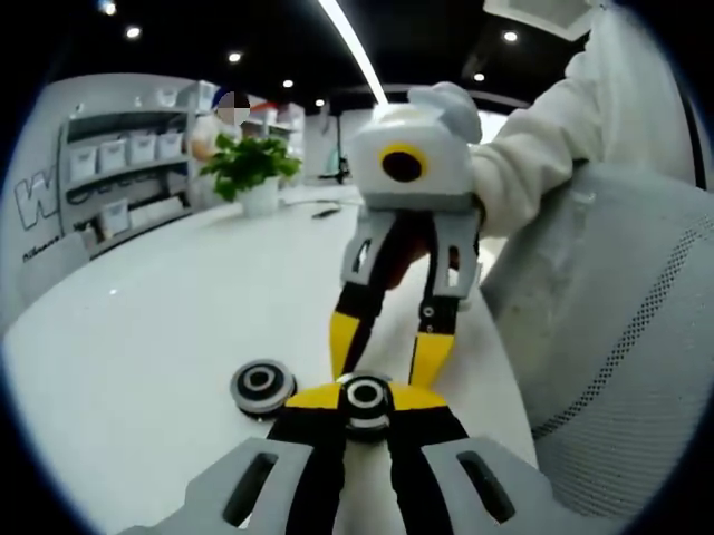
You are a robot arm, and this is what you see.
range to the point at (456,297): 13 cm
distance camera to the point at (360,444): 11 cm
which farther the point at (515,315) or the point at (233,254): the point at (233,254)
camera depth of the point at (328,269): 32 cm
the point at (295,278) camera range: 30 cm
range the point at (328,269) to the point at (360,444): 24 cm
